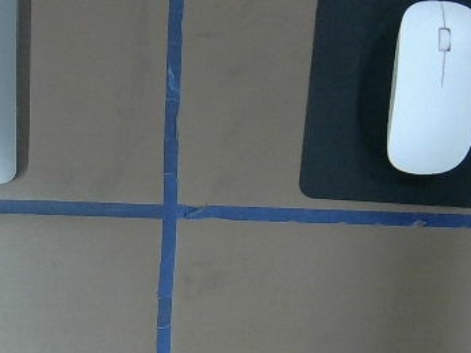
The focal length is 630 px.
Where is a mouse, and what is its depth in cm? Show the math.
Position in the image: (437, 87)
Endpoints: (428, 175), (445, 1)
Size in pixels = √((445 - 428)² + (175 - 1)²) = 175 px
Real size ≈ 11.3 cm
Depth = focal length · real size / size in pixels = 630 · 11.3 / 175 = 40.7 cm
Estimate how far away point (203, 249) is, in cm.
44.8
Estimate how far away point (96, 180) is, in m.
0.438
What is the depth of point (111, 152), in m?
0.435
